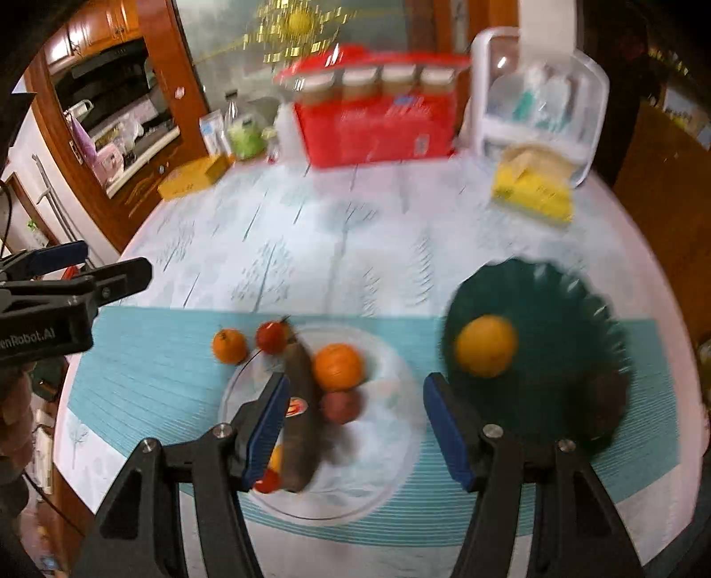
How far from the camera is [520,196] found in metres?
0.324

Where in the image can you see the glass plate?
(382, 445)

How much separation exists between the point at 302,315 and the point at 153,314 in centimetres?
25.6

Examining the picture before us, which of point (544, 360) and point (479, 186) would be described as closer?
point (544, 360)

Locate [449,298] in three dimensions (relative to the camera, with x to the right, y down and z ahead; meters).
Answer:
(0.102, -0.008, 0.290)

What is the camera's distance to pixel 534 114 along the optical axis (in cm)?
31.2

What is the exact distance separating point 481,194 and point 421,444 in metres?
0.387

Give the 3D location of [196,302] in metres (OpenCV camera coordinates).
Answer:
(-0.225, -0.004, 0.334)

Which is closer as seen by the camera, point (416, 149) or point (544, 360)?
point (544, 360)

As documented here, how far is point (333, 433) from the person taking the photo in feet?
0.743

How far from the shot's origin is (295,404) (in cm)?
20.7

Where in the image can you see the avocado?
(605, 400)

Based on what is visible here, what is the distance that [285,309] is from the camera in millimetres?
308

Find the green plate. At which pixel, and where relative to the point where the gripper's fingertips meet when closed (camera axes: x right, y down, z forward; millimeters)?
(573, 311), offset (254, -29, 115)

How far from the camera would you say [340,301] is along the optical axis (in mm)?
305

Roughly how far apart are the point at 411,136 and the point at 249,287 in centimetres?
37.5

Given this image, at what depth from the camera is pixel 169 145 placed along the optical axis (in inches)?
46.26

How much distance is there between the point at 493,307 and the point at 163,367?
1.330ft

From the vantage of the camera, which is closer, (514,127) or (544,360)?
(544,360)

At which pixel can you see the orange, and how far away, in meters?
(487, 345), 0.202 meters

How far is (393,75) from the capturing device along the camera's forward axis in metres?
0.318
